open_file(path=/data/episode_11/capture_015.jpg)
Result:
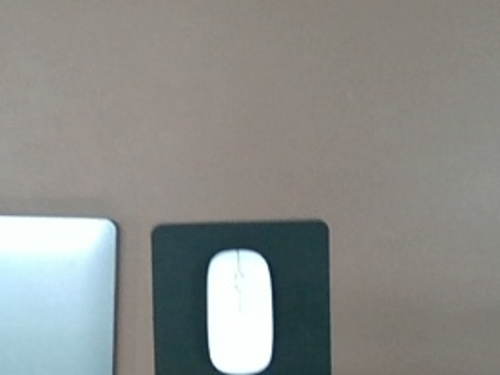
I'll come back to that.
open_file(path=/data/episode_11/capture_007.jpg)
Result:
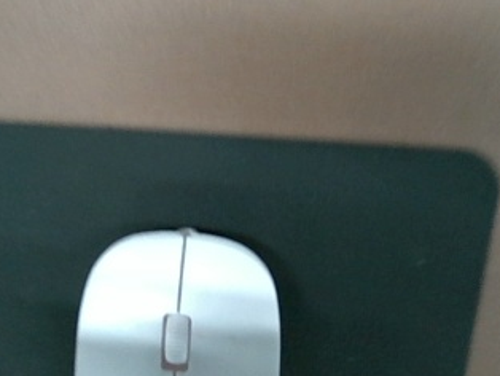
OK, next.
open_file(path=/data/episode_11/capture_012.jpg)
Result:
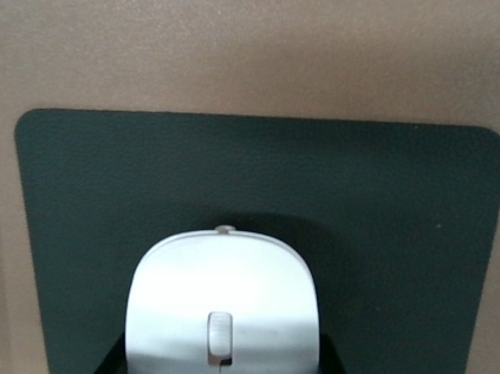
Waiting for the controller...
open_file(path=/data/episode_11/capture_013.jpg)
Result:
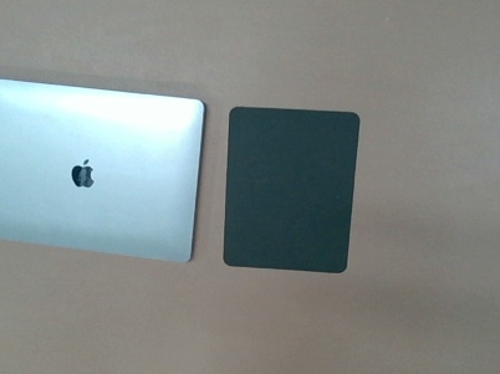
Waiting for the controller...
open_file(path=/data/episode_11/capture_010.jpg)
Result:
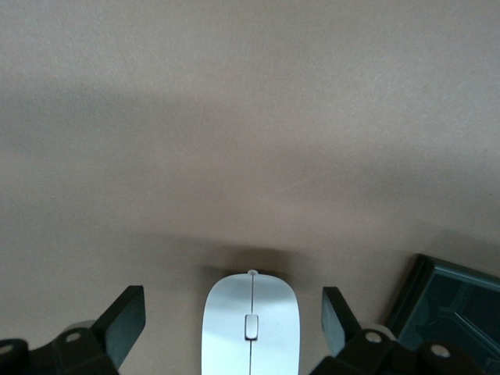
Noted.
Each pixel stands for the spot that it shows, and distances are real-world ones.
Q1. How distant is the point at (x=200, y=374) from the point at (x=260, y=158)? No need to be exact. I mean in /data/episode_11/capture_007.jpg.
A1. 6 centimeters.

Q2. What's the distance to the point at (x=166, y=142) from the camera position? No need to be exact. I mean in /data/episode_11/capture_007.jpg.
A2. 17 centimeters.

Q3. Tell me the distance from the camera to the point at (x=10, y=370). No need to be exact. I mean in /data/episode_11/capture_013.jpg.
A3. 67 centimeters.

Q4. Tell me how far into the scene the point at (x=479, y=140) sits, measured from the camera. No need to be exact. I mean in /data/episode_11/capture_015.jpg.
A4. 67 centimeters.

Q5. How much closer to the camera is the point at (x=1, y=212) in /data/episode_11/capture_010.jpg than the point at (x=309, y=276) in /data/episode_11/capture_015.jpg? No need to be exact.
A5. 49 centimeters.

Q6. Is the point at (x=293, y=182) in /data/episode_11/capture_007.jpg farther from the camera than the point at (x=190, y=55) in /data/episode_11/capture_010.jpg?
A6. Yes.

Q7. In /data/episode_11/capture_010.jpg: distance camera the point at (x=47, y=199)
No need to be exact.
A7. 17 centimeters.

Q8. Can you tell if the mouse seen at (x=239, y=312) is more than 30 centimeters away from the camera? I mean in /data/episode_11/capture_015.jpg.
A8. Yes.

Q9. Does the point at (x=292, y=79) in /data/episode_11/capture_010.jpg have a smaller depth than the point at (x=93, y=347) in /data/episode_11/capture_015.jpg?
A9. Yes.

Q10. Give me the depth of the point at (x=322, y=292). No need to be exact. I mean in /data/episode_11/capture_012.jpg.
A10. 16 centimeters.

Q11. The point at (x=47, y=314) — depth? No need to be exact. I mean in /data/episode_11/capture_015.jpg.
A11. 63 centimeters.

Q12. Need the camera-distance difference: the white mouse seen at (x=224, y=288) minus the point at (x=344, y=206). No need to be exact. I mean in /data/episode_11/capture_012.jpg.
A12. -3 centimeters.

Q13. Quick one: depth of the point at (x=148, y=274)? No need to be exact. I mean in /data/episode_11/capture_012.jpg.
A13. 13 centimeters.

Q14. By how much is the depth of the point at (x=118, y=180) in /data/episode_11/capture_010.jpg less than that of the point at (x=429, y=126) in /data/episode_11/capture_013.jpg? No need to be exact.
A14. 44 centimeters.

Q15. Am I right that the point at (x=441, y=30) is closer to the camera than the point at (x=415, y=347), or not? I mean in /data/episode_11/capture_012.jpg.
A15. Yes.

